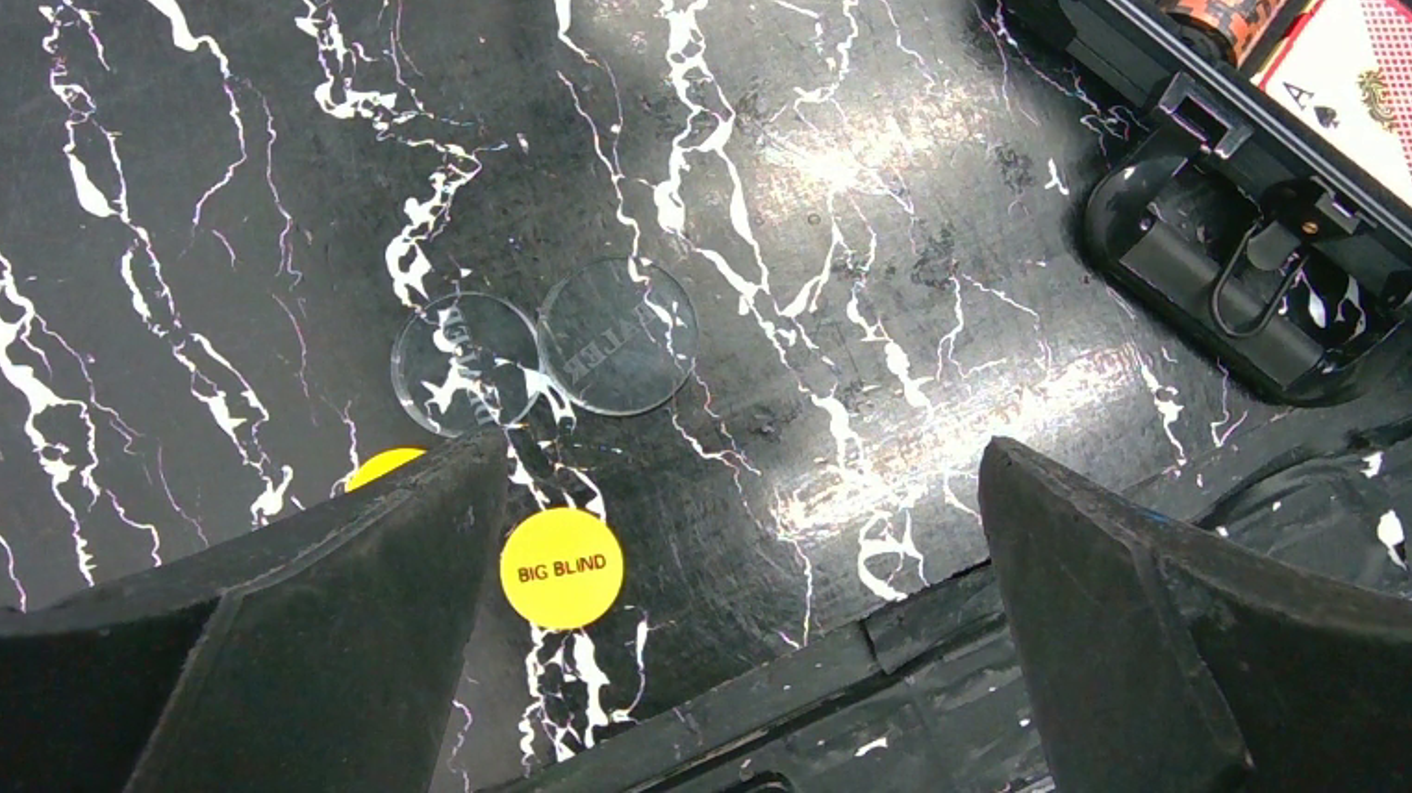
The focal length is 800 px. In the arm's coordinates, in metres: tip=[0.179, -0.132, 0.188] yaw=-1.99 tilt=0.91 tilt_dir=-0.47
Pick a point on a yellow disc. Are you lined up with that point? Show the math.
Yellow disc: pixel (562, 560)
Where the gripper would land if lowered straight down: (716, 414)
Gap right in the image ≈ -0.061 m
Gap up in the image ≈ -0.057 m
Image right, in the arm's axes = (cos(yaw), sin(yaw)) = (cos(-1.99), sin(-1.99)) = (-0.407, -0.913)
Image up, in the arm's axes = (-sin(yaw), cos(yaw)) = (0.913, -0.407)
Move = gap right * image right + gap up * image up = -0.061 * (-0.407, -0.913) + (-0.057) * (0.913, -0.407) = (-0.027, 0.079) m
Goal = tip + move = (0.179, -0.132) + (-0.027, 0.079) = (0.152, -0.053) m
Length of the move = sqrt((-0.027)^2 + 0.079^2) = 0.083 m
Lined up (within 0.02 m)? 0.083 >= 0.02, so no
